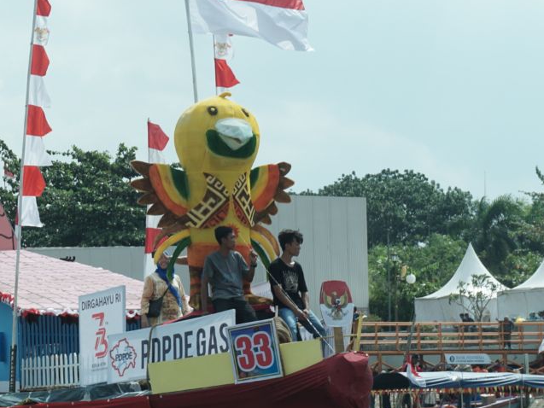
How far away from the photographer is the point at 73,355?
46.3 feet

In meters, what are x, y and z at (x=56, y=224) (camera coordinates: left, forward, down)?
(8.01, 45.77, 0.75)

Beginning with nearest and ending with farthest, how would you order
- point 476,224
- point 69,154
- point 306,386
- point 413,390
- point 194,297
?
point 306,386
point 194,297
point 413,390
point 69,154
point 476,224

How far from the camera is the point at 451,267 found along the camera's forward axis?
69.8m

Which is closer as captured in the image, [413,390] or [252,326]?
[252,326]

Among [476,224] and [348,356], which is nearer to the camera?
[348,356]

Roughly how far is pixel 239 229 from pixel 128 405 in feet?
9.84

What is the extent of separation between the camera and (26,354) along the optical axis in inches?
590

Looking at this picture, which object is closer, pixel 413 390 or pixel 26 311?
pixel 26 311

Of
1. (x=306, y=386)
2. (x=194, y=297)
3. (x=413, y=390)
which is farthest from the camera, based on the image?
(x=413, y=390)

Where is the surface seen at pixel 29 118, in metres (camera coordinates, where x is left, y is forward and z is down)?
(2.86, 14.50, -1.02)

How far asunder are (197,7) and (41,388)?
5528 mm

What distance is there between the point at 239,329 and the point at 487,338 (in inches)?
1154

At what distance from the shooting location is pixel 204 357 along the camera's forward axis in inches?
478

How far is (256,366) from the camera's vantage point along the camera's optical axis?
1197 cm

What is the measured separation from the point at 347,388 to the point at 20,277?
21.3 feet

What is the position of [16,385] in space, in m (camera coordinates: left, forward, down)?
(3.01, 14.45, 2.14)

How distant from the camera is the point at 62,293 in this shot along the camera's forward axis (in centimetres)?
1619

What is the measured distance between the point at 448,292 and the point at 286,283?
116ft

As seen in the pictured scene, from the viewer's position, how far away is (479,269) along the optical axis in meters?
48.7

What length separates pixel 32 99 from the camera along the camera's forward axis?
1461cm

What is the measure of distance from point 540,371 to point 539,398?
0.96m

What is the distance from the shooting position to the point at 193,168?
47.2 feet
